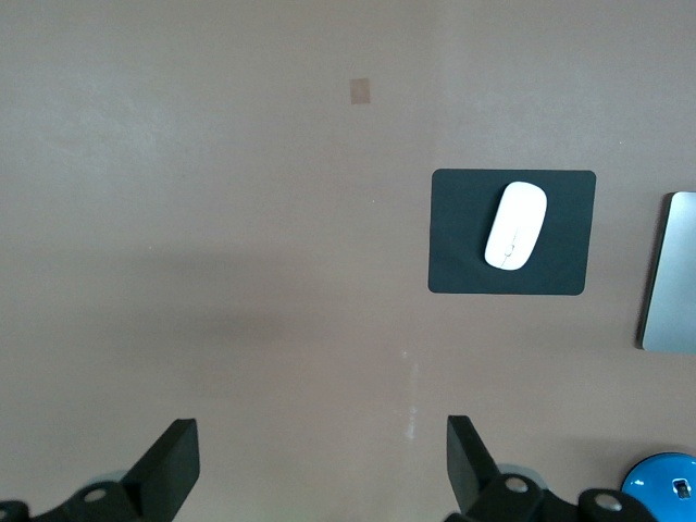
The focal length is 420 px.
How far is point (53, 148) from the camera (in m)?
0.552
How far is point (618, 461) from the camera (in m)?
0.603
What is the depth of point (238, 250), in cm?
56.8
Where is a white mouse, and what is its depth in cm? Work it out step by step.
Pixel: (518, 222)
Edge pixels: (502, 268), (531, 184)
Span in the image = √((531 - 502)² + (268 - 184)²) = 89 px
True span ≈ 11.1 cm
Distance from the camera = focal length × true span / span in the image = 420 × 11.1 / 89 = 52.4 cm
